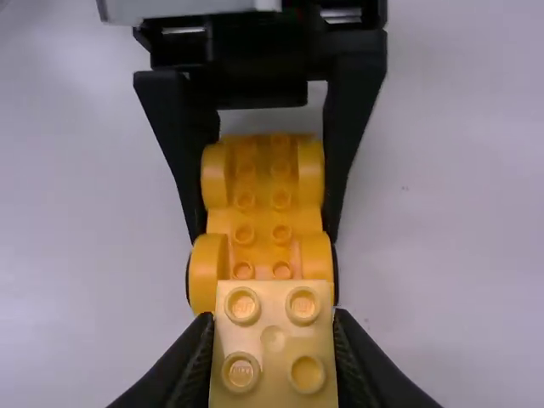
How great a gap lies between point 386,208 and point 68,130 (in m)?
0.209

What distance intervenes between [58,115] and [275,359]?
0.768ft

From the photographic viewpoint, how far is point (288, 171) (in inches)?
5.67

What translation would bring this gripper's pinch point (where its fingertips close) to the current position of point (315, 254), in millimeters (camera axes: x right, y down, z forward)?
(16, -17, 36)

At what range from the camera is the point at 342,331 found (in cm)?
8.1

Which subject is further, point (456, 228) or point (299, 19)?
point (456, 228)

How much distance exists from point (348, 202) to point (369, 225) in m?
0.017

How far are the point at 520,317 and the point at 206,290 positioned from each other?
13.3cm

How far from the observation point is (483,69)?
0.219m

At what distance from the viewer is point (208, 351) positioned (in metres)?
0.085

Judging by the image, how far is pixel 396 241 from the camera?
16.3 centimetres

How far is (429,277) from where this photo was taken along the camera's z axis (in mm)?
153

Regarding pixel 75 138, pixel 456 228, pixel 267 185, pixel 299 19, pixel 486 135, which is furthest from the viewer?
pixel 75 138

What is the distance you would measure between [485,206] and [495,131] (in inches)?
2.14

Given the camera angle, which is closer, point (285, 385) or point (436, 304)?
point (285, 385)

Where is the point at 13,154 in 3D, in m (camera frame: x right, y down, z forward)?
(-0.170, -0.035, 0.215)

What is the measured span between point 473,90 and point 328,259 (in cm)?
16.3

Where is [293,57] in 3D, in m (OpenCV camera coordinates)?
(0.007, -0.054, 0.118)

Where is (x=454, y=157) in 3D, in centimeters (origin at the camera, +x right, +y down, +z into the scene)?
(10.1, -2.8, 18.5)

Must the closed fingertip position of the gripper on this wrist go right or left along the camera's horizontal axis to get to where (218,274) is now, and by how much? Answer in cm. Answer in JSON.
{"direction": "left", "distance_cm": 2.1}

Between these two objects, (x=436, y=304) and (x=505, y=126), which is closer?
(x=436, y=304)

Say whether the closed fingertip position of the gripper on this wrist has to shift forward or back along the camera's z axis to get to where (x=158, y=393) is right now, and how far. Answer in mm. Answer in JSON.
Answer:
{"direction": "back", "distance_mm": 39}

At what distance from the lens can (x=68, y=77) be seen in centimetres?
25.2

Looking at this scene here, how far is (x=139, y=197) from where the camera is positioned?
0.622ft

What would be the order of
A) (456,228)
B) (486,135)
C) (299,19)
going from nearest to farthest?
(299,19), (456,228), (486,135)

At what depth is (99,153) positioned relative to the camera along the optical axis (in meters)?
0.209

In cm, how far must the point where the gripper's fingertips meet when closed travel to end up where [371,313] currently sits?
6.8
